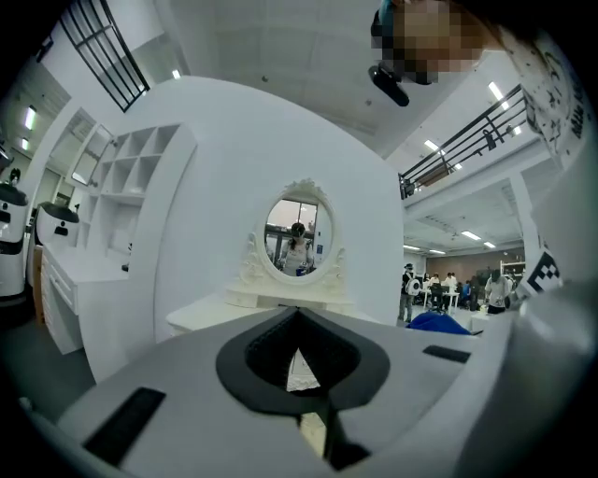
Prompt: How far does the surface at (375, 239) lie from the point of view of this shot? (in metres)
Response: 0.998 metres

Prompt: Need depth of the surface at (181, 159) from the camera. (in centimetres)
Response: 80.3 centimetres

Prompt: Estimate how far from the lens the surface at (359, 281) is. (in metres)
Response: 0.915 metres

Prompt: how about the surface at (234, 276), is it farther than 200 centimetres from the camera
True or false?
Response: false

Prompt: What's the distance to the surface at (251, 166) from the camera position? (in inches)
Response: 37.3 inches

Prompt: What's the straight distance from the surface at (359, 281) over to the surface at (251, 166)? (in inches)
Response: 44.5 inches

